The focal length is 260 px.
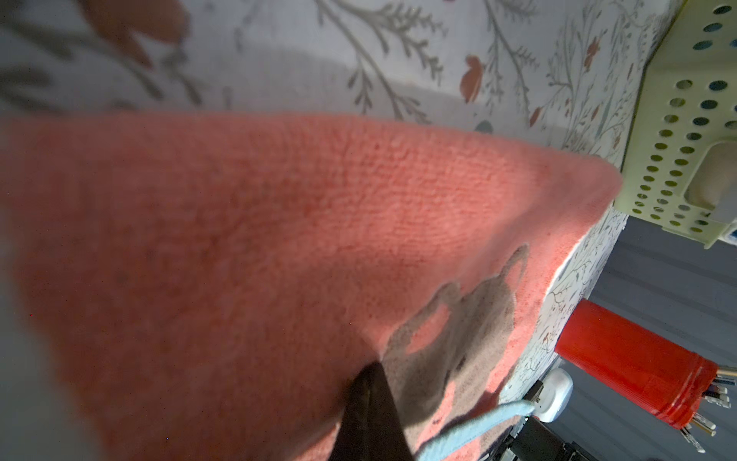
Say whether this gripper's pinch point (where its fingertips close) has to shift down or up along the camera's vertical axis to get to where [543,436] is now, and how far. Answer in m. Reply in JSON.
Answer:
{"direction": "down", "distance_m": 0.246}

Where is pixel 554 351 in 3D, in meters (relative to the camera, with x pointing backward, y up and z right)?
(-0.460, -0.201, 0.331)

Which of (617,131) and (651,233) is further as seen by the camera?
(651,233)

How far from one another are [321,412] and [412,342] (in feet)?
0.13

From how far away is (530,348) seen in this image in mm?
308

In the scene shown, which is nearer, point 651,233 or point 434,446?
point 434,446

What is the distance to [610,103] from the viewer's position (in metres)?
0.17

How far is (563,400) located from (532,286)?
1.675 feet

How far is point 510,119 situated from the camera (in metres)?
0.10

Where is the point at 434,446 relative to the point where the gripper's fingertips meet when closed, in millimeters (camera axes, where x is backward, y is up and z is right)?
(-64, -73, 41)

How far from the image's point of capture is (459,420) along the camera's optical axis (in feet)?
0.61

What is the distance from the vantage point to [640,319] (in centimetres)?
51.8

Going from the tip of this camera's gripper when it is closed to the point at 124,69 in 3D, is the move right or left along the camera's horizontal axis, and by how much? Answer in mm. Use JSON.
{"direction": "left", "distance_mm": 32}

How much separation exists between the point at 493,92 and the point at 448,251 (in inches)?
2.05

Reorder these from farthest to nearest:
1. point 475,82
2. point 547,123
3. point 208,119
point 547,123, point 475,82, point 208,119

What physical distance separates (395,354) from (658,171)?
31.1 cm

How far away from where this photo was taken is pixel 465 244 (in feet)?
0.31

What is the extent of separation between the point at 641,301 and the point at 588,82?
1.997 feet

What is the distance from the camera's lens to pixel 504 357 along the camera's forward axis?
0.20 metres

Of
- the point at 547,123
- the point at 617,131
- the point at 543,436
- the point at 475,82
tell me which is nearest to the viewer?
the point at 475,82

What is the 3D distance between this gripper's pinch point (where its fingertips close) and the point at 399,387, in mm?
21

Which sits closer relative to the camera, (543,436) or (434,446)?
(434,446)

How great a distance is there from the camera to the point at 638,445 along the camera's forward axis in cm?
54.4

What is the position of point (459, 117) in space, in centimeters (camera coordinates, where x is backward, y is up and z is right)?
(-8.0, 3.3, 2.8)

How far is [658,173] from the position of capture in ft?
0.79

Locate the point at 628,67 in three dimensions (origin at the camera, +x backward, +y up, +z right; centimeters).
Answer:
(-16.8, 9.9, 16.9)

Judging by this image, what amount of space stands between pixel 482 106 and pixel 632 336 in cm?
50.7
